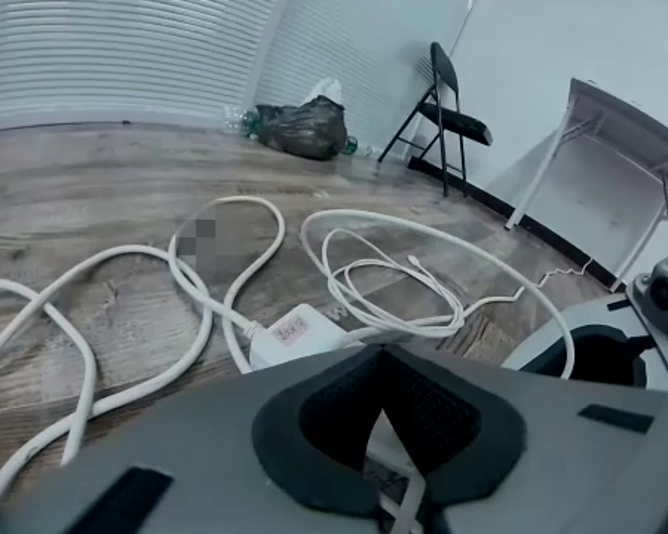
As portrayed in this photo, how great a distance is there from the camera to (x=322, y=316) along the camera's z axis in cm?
17.2

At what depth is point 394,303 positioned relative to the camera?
0.247m

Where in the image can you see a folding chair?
[444, 107]

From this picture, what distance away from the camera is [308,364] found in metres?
0.097

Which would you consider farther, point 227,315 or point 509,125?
point 509,125

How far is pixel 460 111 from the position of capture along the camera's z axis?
114.6cm

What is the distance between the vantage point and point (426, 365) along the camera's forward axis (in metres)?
0.086

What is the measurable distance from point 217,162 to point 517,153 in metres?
1.574

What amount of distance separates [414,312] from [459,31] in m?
1.834

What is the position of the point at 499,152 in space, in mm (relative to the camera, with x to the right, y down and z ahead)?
(1053, -733, 1071)

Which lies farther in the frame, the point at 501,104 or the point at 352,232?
the point at 501,104

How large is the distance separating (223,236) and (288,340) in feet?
0.547

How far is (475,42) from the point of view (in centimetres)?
86.0

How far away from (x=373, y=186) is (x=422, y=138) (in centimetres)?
107.5

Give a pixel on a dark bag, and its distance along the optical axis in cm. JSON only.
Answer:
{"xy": [302, 129], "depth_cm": 62.2}

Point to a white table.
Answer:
[630,153]

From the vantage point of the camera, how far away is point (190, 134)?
547 millimetres

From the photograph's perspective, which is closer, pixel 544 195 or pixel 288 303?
pixel 288 303

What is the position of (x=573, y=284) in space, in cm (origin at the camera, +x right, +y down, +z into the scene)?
(82.7, 9.6, 52.1)

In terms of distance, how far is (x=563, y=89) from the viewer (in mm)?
634

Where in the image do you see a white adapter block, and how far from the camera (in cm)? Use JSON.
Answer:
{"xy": [296, 328], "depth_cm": 16.0}
